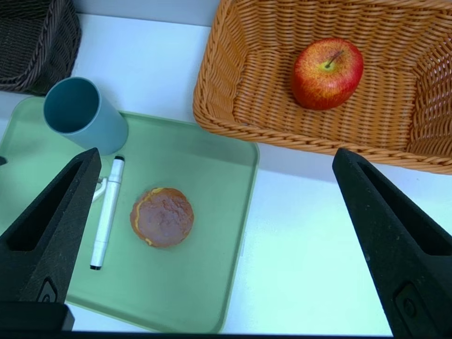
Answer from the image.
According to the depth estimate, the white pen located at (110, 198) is forty-one centimetres from the camera.
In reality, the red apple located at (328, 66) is seven centimetres wide.
